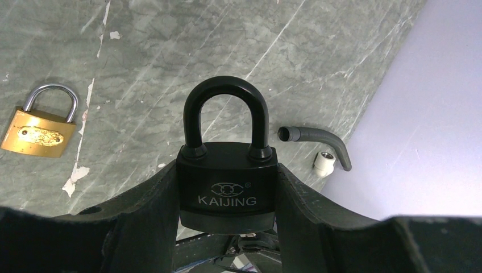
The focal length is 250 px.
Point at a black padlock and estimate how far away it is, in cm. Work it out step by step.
Position in the image: (226, 170)
Edge pixels: (178, 155), (276, 155)
Apparent size = 276 - 178 = 98 px
Actual size ≈ 5.2 cm
Distance from the camera = focal length × actual size / apparent size = 250 × 5.2 / 98 = 13.3 cm
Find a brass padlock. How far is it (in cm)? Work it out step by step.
Position in the image: (41, 130)
Edge pixels: (30, 154), (60, 84)
Apparent size = √((60 - 30)² + (154 - 84)²) = 76 px
Actual size ≈ 5.6 cm
Distance from the camera = focal length × actual size / apparent size = 250 × 5.6 / 76 = 18.4 cm
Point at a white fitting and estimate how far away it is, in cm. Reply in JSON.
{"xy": [325, 159], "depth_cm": 52.3}
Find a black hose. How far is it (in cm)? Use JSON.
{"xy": [290, 133], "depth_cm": 38.2}
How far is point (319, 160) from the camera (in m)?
0.533
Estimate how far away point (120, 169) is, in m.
0.246
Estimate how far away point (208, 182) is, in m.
0.124
